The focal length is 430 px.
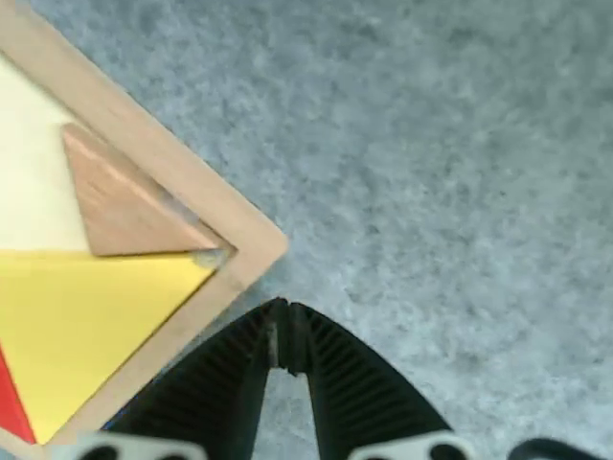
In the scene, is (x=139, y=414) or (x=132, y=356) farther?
(x=132, y=356)

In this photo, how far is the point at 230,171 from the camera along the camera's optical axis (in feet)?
0.385

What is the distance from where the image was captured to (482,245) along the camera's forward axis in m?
0.125

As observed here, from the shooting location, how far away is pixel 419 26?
104 mm

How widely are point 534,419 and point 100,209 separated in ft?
0.505

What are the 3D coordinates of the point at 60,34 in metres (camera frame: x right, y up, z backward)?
(-0.062, 0.047, -0.104)

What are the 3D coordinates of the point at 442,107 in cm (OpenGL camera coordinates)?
(3.2, 3.1, -11.1)

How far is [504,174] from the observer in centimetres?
11.7

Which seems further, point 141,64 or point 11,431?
point 11,431

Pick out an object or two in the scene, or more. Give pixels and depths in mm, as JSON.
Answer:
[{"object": "brown triangle", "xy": [125, 196], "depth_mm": 111}]

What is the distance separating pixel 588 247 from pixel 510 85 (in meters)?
0.054

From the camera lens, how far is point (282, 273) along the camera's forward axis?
0.129 m

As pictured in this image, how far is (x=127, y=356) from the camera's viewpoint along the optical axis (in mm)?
129

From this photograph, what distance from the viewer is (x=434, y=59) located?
0.350 ft

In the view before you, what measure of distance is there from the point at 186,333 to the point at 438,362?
80mm

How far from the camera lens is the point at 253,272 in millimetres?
120

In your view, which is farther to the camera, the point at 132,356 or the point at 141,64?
the point at 132,356

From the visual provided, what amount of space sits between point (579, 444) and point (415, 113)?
0.134 metres
